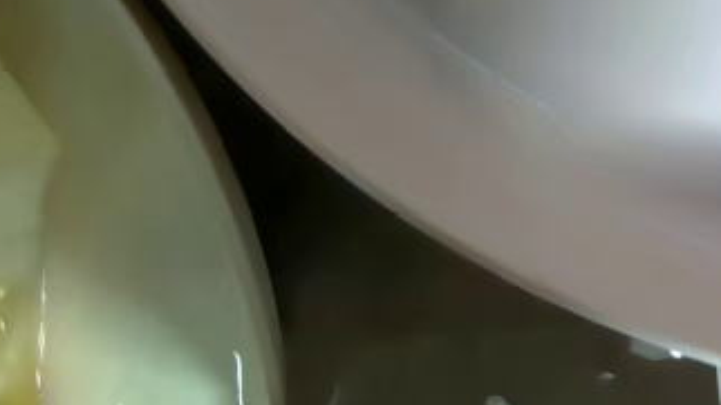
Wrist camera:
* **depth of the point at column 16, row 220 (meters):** 0.10
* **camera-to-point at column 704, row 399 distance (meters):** 0.10
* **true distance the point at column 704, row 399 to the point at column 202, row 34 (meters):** 0.08
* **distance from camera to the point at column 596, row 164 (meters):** 0.08
